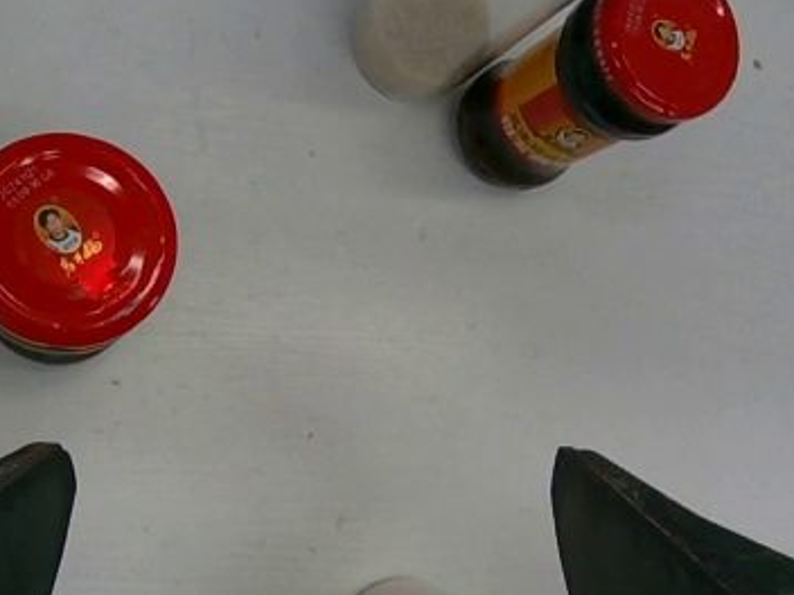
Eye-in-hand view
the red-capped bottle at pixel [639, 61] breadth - 5.4 cm
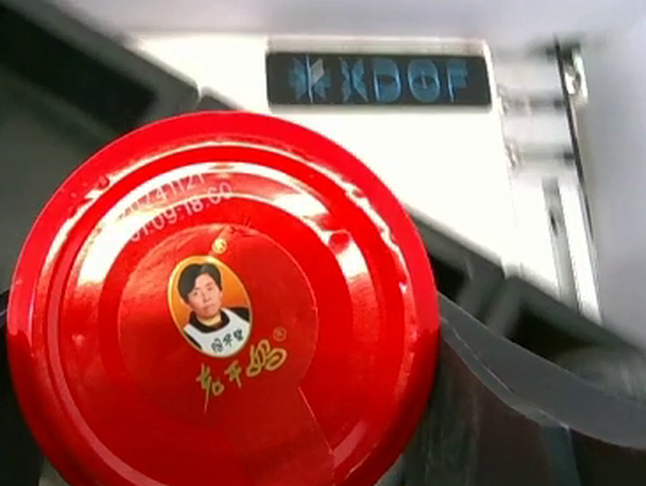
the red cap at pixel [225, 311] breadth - 6.5 cm
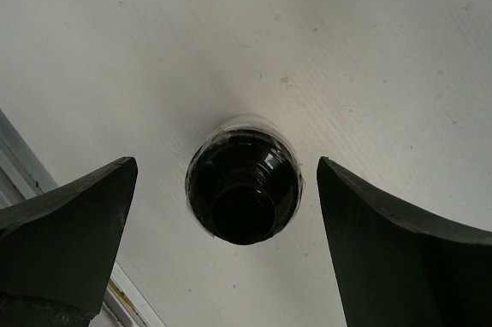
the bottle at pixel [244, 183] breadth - 5.7 cm
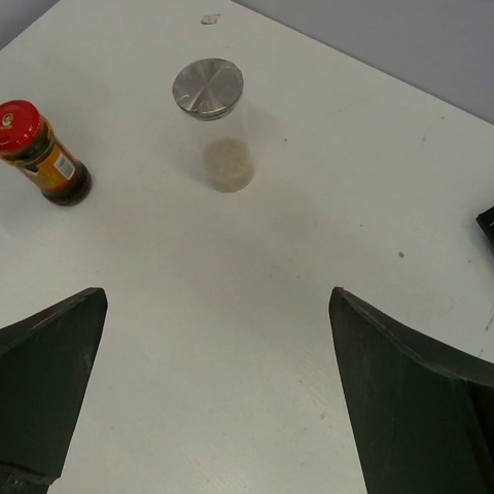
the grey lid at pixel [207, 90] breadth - 6.8 cm
